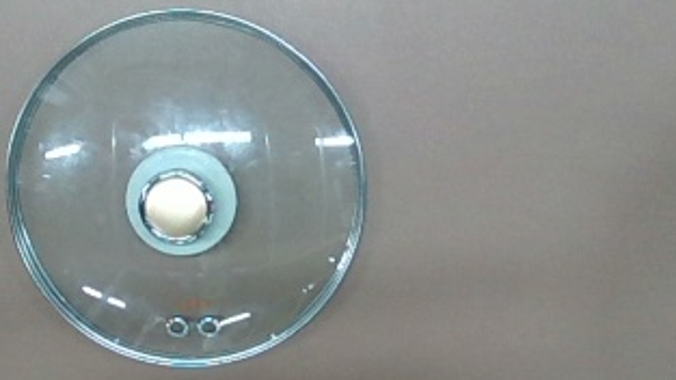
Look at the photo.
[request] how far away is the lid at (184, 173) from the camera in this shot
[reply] 51.1 centimeters
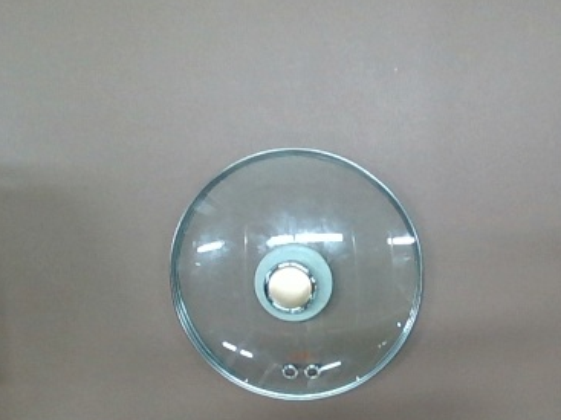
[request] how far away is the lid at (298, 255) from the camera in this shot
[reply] 52.8 centimeters
